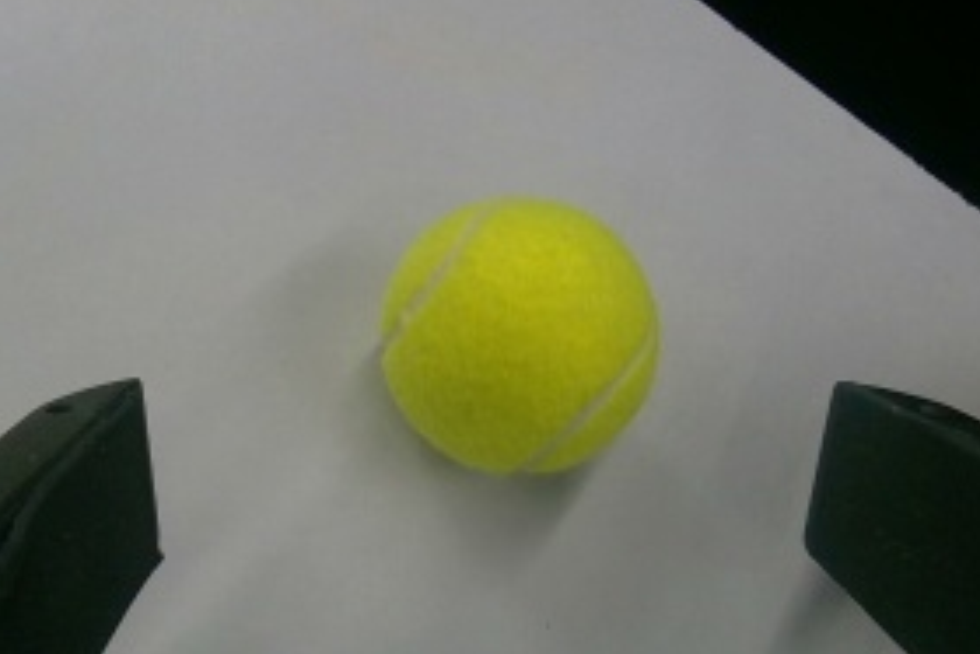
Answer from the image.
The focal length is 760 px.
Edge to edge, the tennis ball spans 6 centimeters.
